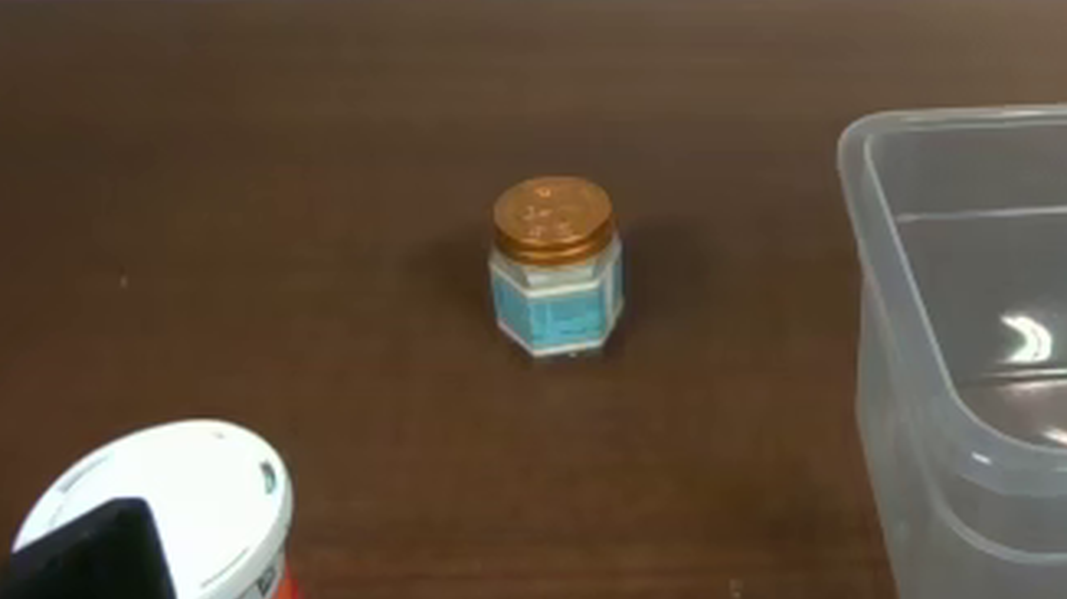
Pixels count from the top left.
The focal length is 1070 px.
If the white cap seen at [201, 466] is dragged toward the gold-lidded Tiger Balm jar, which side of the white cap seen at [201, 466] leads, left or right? Right
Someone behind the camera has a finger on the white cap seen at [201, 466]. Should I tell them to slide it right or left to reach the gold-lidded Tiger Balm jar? Right
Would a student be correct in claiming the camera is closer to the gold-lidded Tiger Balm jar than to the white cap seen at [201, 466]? No
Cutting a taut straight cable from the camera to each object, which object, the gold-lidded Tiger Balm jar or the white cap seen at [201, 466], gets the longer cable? The gold-lidded Tiger Balm jar
